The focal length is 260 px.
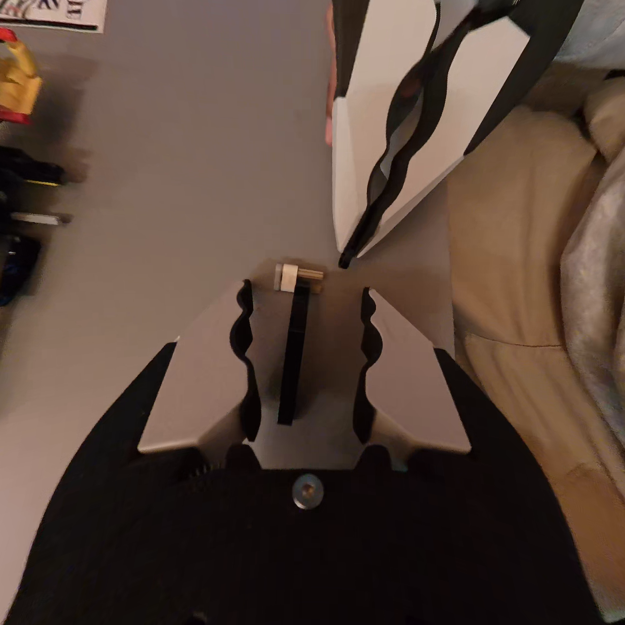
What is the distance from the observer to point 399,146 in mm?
150

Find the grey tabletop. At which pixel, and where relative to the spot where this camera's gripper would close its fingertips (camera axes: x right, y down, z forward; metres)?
(189, 169), offset (-0.077, -0.075, 0.011)

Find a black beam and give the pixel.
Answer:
(295,355)

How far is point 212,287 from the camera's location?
15.2 centimetres

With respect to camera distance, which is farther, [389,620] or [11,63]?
[11,63]

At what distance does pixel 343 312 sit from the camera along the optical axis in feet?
0.507

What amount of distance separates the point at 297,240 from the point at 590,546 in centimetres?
28.1

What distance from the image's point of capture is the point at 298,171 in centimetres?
16.8

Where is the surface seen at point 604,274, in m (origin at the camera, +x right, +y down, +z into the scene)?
(0.178, -0.023, 0.160)

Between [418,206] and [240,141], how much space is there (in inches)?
4.83

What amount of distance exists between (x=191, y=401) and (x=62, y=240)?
0.150 m

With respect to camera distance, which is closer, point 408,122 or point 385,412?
point 385,412

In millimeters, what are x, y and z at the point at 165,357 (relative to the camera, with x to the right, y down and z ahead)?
(-48, 15, 86)

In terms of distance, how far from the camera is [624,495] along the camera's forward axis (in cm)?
17.7

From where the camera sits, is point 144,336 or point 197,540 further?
point 144,336

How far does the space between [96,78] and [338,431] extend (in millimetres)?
266

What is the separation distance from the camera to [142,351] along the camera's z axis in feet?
0.469

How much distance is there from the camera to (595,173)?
0.704 feet

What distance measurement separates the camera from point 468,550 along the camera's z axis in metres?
0.043
